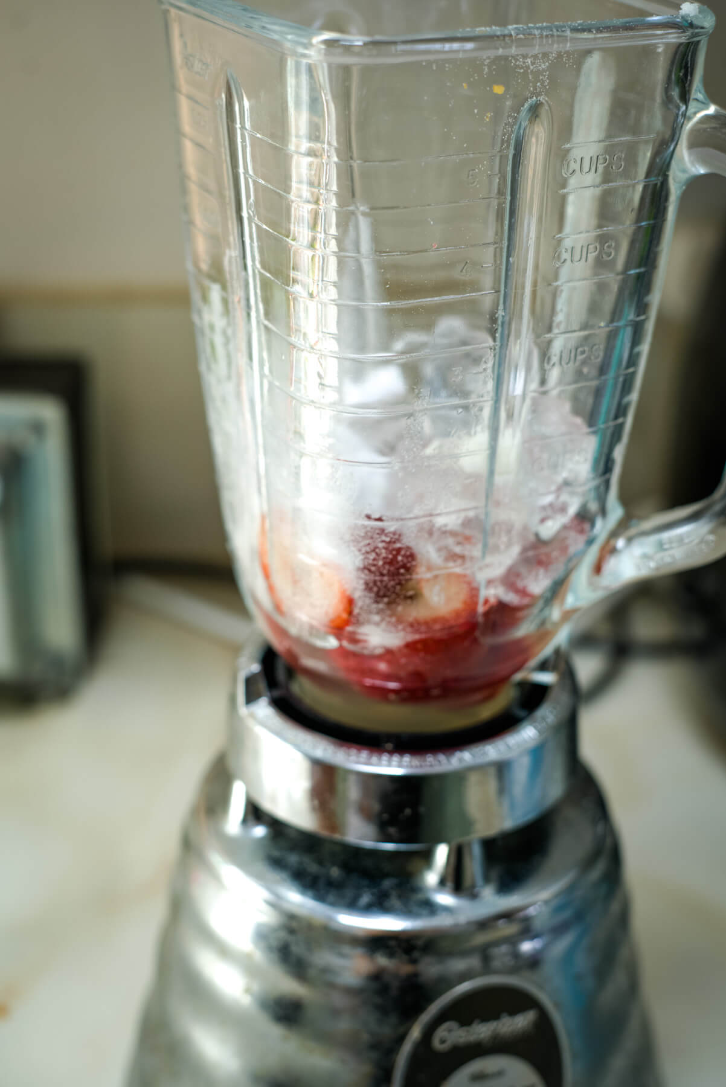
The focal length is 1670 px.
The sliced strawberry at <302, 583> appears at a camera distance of 46.5 cm.
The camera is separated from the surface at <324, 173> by 41.8 cm.
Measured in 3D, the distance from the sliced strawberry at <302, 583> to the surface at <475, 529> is 5.1 cm.
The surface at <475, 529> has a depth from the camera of 45.2 cm.
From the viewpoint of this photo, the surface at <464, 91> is 40.3 cm away.
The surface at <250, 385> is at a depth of 46.0 cm.
